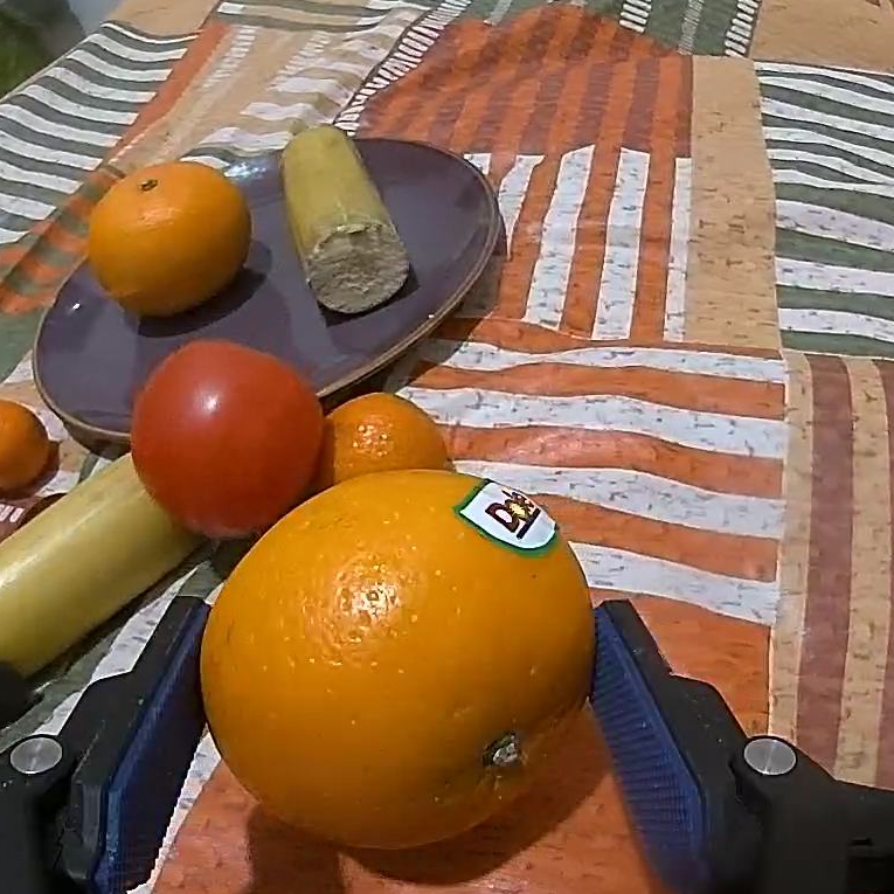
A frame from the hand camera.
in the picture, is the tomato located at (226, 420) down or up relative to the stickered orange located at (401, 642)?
Up.
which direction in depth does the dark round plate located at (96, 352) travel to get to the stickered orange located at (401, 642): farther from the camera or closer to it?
Closer.
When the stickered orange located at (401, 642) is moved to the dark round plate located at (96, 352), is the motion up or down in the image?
Up.
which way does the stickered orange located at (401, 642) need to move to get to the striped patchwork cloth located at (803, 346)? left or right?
Right.
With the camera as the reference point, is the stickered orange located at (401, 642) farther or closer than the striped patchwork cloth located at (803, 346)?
Closer.
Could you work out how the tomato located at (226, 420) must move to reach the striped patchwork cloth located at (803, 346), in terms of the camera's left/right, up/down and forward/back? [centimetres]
Right by 17.1 cm, up by 2.6 cm, forward by 4.9 cm.
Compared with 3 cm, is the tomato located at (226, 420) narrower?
No.
